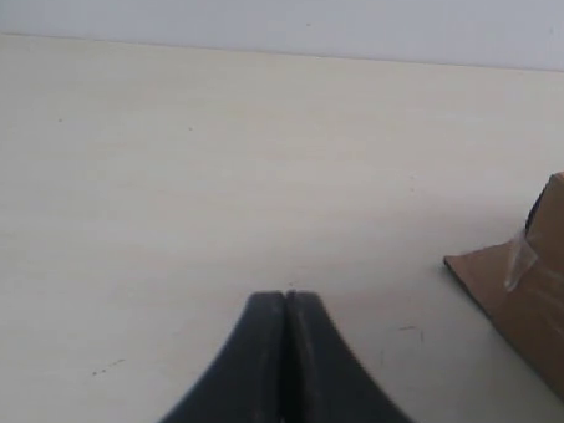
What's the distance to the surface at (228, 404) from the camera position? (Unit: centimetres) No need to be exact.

8 centimetres

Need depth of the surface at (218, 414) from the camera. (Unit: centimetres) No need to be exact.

8 centimetres

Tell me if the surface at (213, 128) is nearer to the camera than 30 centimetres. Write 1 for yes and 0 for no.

0

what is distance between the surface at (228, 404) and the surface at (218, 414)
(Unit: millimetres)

3 millimetres

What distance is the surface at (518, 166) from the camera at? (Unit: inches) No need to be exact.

19 inches

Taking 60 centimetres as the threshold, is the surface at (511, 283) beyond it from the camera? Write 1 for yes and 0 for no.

0

